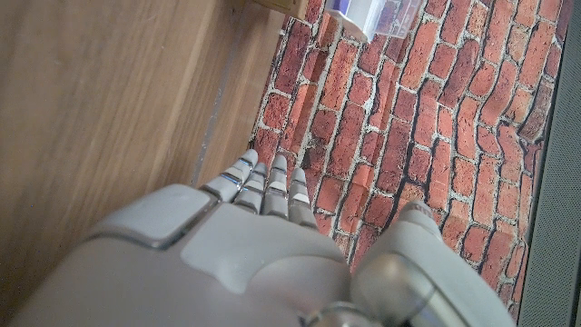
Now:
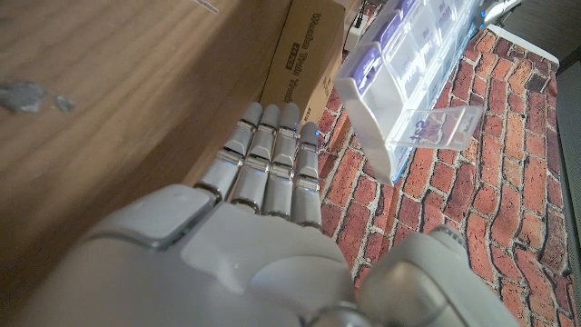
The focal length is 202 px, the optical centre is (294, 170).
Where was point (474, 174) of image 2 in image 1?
[476, 53]
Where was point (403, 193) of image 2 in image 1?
[399, 86]
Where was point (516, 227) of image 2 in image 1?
[506, 105]
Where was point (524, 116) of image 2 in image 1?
out of view
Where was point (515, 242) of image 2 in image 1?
[500, 119]
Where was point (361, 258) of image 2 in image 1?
[358, 157]
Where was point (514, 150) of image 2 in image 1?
[525, 15]
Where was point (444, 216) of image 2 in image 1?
[438, 104]
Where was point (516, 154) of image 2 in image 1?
[526, 21]
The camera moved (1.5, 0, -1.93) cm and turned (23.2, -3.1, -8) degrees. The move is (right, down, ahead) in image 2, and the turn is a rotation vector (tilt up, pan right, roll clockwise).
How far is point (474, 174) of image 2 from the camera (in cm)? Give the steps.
Match in image 1: (476, 53)
Lens distortion: small, but non-square pixels can throw off triangulation
Depth ≈ 64.2 cm
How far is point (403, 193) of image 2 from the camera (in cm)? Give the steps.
Match in image 1: (399, 86)
Lens distortion: small, but non-square pixels can throw off triangulation
Depth ≈ 61.6 cm
